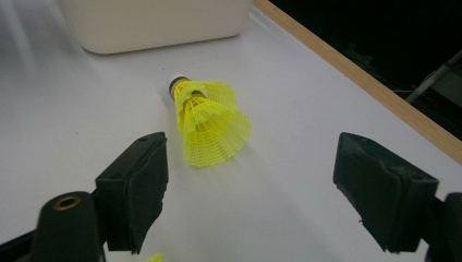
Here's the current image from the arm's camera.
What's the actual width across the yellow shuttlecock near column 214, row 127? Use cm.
6.0 centimeters
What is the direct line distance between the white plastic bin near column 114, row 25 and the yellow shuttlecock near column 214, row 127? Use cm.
15.7 centimeters
